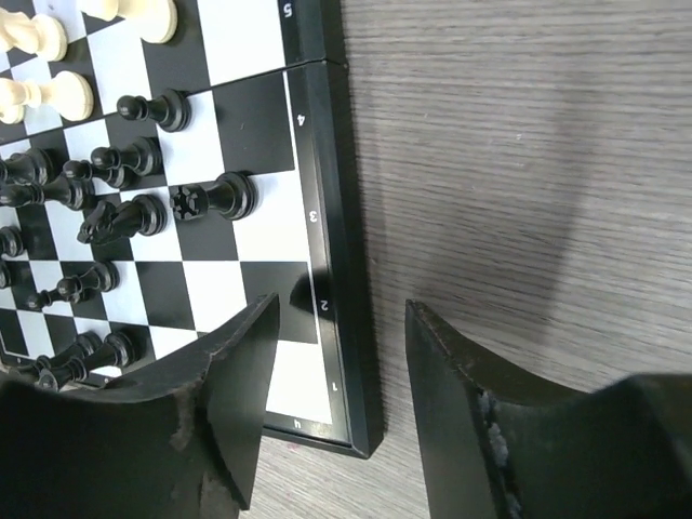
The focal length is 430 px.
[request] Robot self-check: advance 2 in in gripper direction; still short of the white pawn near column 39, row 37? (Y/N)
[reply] Y
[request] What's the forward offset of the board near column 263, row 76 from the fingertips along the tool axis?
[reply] 5.3 cm
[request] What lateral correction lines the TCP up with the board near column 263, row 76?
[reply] Left: 2.5 cm
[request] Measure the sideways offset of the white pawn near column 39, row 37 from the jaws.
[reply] Left: 12.4 cm
